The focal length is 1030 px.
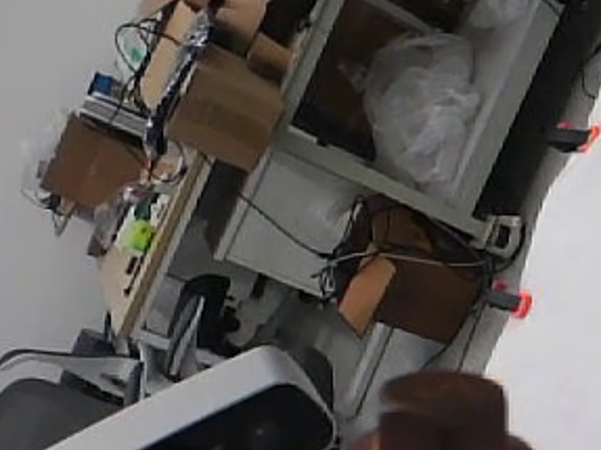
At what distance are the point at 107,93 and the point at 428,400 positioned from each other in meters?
3.902

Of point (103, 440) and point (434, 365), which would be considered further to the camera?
point (434, 365)

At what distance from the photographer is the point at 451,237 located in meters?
2.664

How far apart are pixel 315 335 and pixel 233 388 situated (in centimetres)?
339.1

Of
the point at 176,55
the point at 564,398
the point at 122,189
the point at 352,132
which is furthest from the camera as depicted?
the point at 122,189

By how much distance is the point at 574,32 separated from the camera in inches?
108.19

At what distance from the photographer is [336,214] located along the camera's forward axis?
2.933 m

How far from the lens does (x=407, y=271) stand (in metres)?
2.566

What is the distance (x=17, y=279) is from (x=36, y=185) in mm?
366

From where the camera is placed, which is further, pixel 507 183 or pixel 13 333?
pixel 13 333

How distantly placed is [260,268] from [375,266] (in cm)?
49.7

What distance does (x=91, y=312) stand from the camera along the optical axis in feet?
13.545

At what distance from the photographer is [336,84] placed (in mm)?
3001

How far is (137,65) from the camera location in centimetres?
319.4

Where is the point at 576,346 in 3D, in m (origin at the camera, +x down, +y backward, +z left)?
(0.075, -0.620, -0.171)

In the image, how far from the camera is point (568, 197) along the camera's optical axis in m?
0.705

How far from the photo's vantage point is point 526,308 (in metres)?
0.702

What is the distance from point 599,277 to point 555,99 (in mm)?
2149

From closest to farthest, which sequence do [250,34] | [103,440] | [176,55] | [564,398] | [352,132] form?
[103,440] → [564,398] → [250,34] → [176,55] → [352,132]

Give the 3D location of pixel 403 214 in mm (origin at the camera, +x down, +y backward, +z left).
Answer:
(-28, -2684, -268)

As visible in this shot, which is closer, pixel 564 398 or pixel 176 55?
pixel 564 398

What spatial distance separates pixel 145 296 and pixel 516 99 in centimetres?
115.7

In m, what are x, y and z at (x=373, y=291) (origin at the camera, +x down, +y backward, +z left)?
(0.169, -2.580, -0.184)
